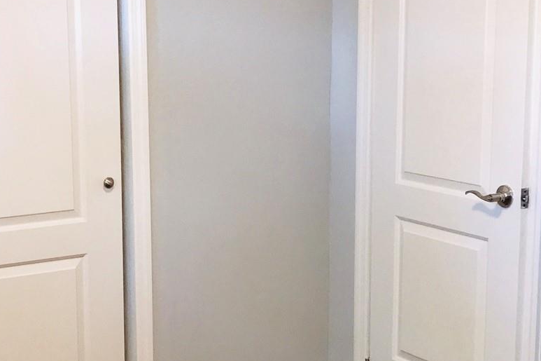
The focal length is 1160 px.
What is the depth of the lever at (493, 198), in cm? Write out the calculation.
Endpoints: (465, 194), (513, 194)
Actual size ≈ 14.0 cm
Apparent size = 513 - 465 = 48 px
Depth = focal length × actual size / apparent size = 1160 × 14.0 / 48 = 338.3 cm
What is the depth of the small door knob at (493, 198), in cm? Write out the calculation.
Endpoints: (465, 193), (513, 193)
Actual size ≈ 14.1 cm
Apparent size = 513 - 465 = 48 px
Depth = focal length × actual size / apparent size = 1160 × 14.1 / 48 = 340.8 cm
